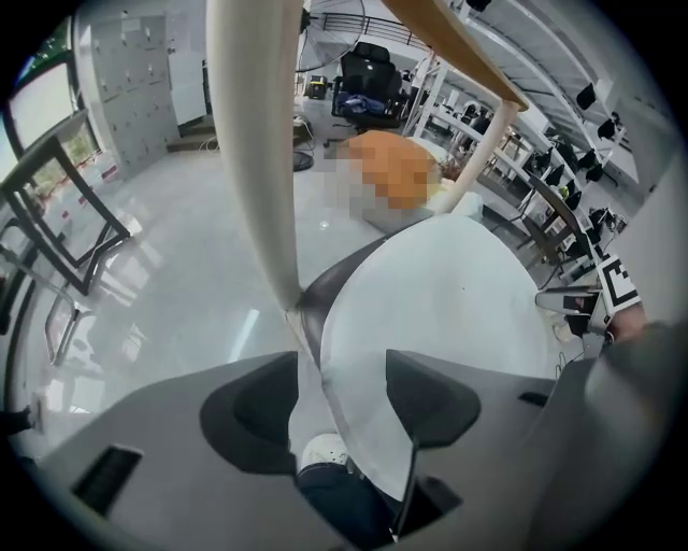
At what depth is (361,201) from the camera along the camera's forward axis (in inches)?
33.88

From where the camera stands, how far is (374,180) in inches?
28.06

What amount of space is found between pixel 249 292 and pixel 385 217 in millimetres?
727

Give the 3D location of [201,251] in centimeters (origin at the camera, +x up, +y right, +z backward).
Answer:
(9.0, -69.8, -67.8)

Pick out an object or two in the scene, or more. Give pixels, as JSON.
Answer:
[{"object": "cushion", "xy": [452, 313]}]

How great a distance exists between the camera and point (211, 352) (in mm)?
477

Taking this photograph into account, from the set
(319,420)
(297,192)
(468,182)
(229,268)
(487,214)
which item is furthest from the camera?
(487,214)

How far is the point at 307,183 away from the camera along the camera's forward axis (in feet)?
3.61

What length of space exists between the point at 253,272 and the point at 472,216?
1.13m

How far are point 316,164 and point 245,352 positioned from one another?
1.46 m

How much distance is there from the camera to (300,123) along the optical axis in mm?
1420

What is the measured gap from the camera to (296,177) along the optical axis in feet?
3.72

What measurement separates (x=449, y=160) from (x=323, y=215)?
0.93 m

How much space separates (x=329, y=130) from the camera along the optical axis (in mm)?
1562

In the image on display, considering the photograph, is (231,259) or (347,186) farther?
(347,186)

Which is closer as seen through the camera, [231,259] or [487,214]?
[231,259]

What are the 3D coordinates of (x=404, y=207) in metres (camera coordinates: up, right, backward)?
(0.269, 0.281, -0.656)

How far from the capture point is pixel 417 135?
102.6 centimetres
